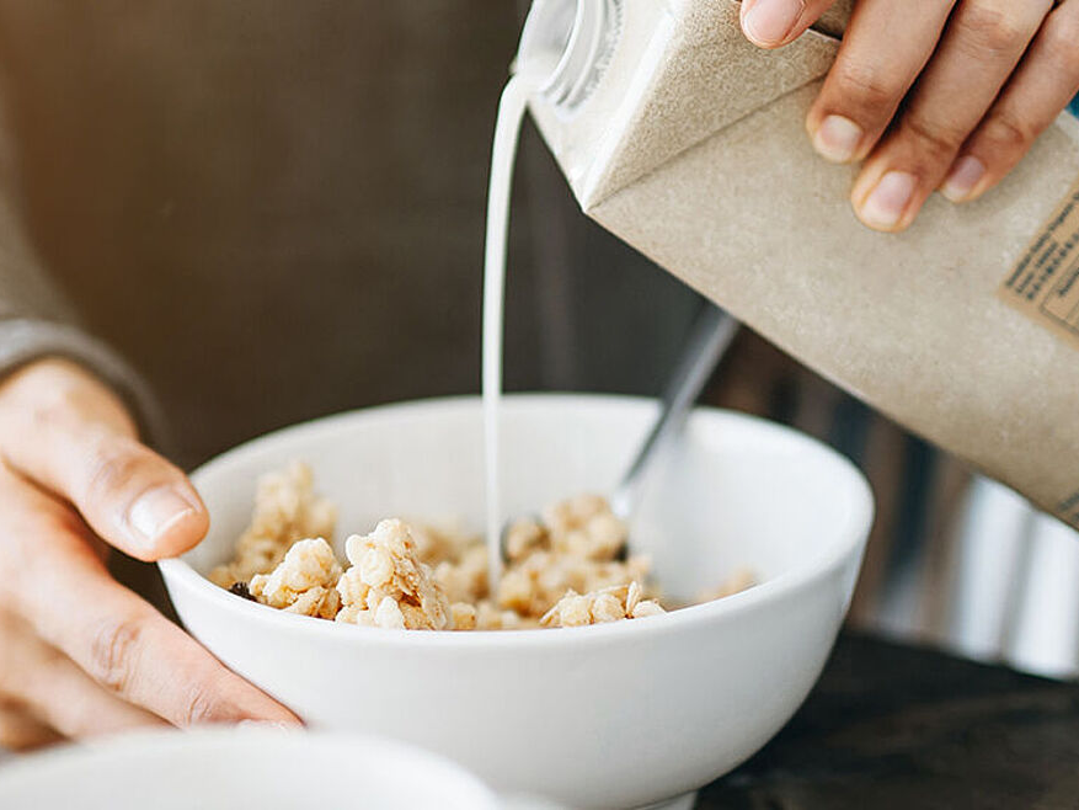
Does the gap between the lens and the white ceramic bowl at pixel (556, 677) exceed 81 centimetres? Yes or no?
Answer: No
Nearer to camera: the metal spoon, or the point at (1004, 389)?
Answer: The point at (1004, 389)
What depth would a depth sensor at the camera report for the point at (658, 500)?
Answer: Around 54.3 centimetres
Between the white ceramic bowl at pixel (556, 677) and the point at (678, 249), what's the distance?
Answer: Around 9.7 centimetres
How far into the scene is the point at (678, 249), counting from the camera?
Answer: Around 44.4 centimetres
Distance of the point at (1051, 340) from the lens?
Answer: Around 44.8 centimetres
